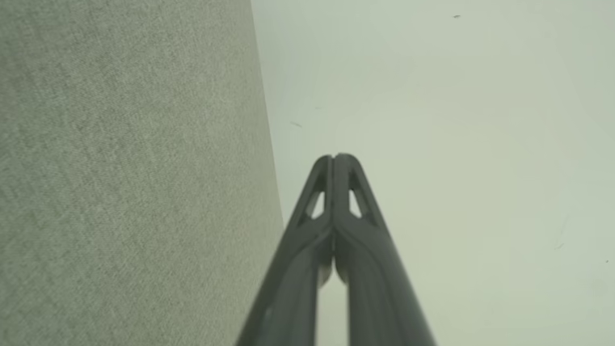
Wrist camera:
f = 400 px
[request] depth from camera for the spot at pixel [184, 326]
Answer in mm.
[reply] 294
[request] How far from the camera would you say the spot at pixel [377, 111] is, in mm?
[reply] 634
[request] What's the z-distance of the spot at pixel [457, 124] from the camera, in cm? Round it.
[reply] 63
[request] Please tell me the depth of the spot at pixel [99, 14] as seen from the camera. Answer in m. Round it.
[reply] 0.20
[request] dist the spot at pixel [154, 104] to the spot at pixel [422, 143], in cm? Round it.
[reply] 50
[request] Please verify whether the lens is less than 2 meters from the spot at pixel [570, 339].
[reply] yes
